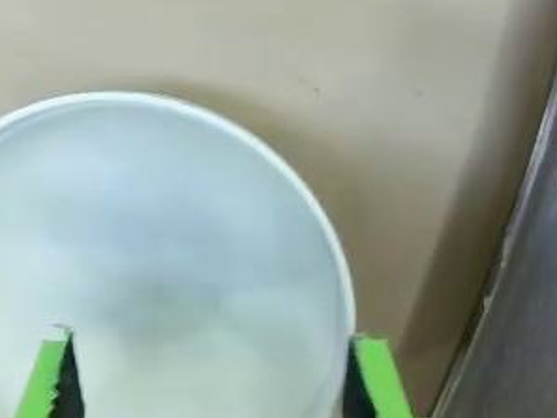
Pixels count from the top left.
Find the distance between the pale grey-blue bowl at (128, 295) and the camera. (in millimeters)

194 mm.

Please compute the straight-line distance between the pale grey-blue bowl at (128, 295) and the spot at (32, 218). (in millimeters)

36 mm.

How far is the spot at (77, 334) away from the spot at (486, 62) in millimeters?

144 mm.

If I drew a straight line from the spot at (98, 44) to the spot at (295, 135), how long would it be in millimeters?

62 mm.

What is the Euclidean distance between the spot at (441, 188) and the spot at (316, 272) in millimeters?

46 mm.

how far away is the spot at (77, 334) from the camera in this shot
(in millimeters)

197 mm.

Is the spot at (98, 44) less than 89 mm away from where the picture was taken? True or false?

False.

